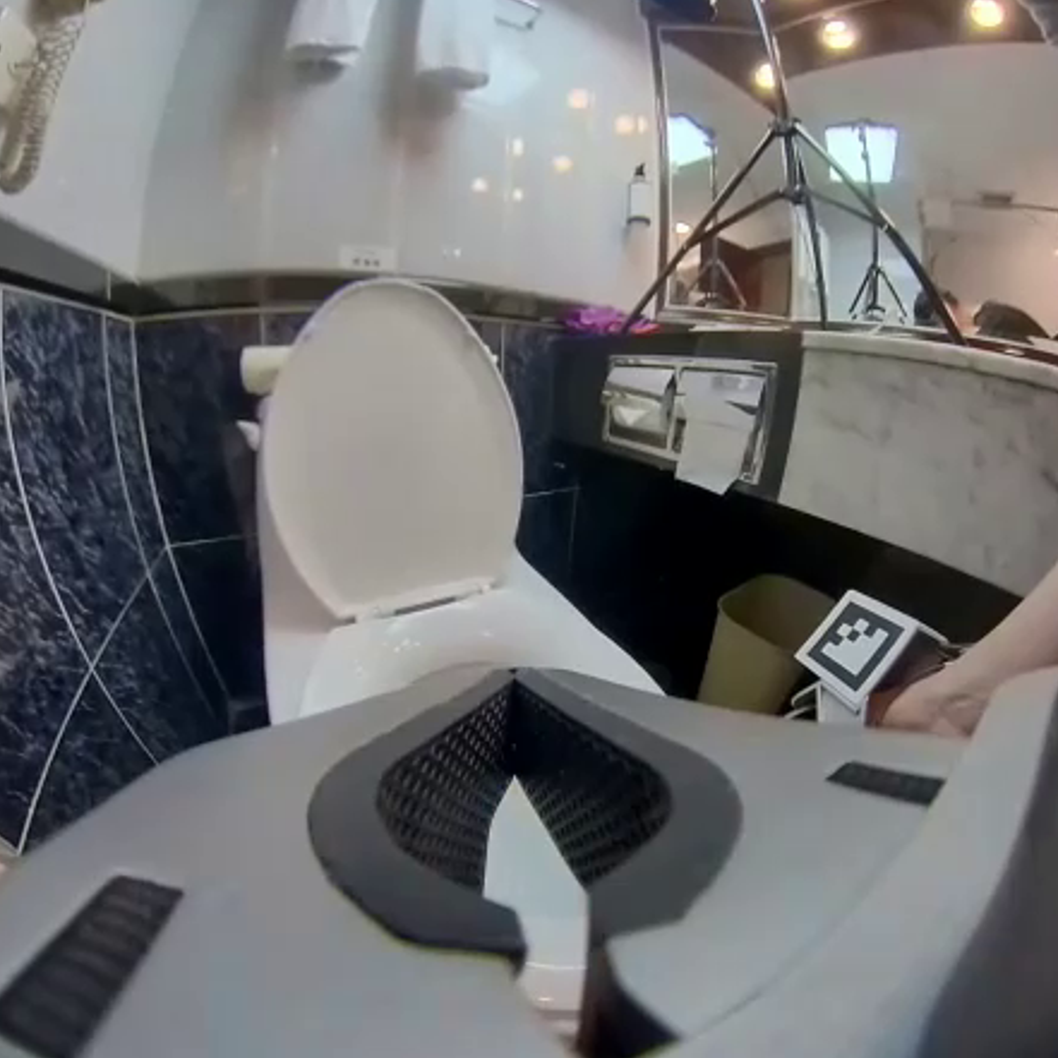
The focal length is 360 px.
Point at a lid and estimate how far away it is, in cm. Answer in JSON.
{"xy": [389, 421], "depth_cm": 46.8}
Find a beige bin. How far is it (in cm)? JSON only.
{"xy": [768, 617], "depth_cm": 72.0}
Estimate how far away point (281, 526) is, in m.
0.40
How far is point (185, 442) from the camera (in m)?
0.51
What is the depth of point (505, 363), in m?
0.76
